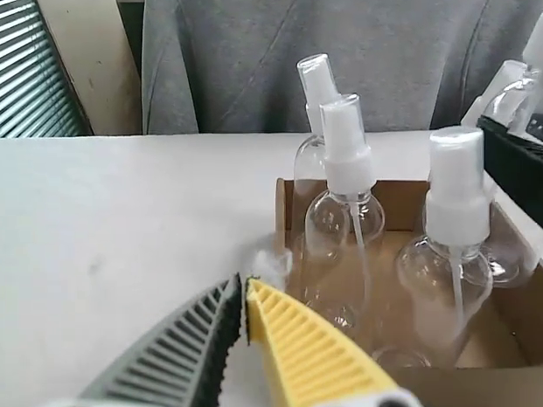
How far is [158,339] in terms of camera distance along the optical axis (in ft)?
0.313

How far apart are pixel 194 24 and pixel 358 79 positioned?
227 mm

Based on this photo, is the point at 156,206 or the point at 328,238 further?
the point at 156,206

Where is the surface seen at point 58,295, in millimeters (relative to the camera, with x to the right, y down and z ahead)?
(-179, 78, 335)

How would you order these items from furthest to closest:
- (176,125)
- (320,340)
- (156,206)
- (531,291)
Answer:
(176,125) → (156,206) → (531,291) → (320,340)

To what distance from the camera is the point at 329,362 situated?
0.301ft

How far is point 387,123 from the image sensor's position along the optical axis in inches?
22.07

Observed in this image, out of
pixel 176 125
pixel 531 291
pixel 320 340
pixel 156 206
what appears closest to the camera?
pixel 320 340

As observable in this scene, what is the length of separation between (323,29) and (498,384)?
42.7 centimetres

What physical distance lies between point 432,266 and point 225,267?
212 millimetres

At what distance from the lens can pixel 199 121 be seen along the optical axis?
2.081 ft

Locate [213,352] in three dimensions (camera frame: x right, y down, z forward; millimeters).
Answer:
(-14, 36, 95)

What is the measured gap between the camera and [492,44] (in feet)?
1.709

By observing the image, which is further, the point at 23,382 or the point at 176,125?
the point at 176,125

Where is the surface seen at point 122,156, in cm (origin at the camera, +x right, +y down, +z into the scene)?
(-19.8, -6.2, 52.8)

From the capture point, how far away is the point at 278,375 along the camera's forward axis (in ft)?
0.297

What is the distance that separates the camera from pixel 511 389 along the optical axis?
0.199 meters

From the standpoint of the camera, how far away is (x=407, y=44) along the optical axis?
0.501 m

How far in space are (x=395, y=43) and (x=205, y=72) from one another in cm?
26.2

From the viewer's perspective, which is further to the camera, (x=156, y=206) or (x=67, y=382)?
(x=156, y=206)

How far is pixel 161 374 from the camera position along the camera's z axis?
8.6cm

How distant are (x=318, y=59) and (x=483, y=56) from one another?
411 millimetres

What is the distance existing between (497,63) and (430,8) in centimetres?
13.7
